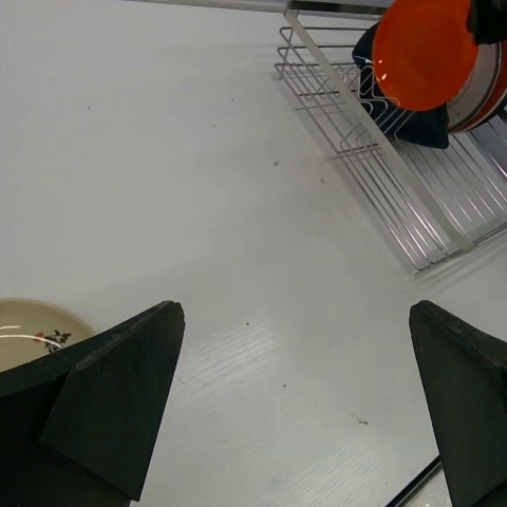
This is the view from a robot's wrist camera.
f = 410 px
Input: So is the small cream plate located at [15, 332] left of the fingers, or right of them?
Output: Left.
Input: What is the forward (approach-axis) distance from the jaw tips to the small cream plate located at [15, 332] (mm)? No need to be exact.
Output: Roughly 74 mm.
